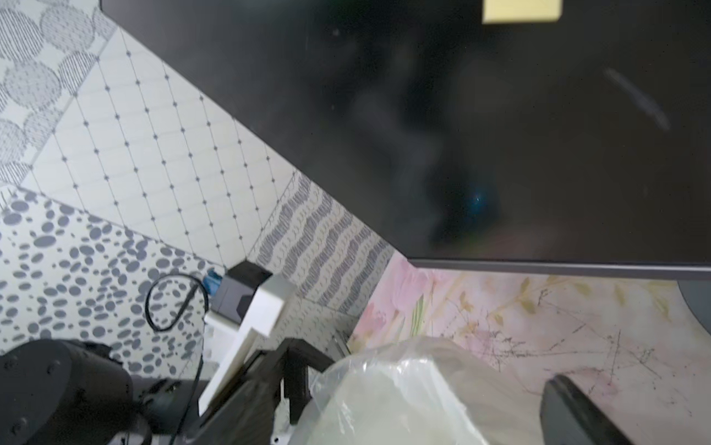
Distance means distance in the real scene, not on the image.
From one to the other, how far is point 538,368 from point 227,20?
48.3 cm

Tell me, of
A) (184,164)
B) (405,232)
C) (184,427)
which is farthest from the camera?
(184,164)

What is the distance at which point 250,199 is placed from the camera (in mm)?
740

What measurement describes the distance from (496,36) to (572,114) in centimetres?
5.1

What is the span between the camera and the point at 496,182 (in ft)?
0.754

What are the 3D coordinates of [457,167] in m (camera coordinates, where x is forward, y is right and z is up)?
(0.237, 0.069, 0.035)

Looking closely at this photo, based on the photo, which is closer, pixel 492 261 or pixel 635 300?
pixel 492 261

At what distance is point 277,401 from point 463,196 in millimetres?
210

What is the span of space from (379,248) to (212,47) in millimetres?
662

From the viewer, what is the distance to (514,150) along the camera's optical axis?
0.197 m

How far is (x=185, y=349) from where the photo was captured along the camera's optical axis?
77.5 cm

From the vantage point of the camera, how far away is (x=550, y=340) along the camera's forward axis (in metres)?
0.461

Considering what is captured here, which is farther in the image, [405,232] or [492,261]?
[405,232]

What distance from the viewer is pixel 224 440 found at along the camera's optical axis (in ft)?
0.266

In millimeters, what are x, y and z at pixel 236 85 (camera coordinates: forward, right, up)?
(291, -89, 99)

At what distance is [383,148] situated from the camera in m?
0.262

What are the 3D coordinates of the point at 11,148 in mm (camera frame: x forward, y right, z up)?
(600, -493, 104)

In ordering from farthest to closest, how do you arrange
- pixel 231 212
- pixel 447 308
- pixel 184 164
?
pixel 231 212, pixel 184 164, pixel 447 308

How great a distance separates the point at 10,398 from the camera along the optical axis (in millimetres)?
230

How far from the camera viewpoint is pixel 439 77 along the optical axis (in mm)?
182

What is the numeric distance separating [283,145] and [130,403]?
0.204m

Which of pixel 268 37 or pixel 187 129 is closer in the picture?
pixel 268 37

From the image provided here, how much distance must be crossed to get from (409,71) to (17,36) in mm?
648
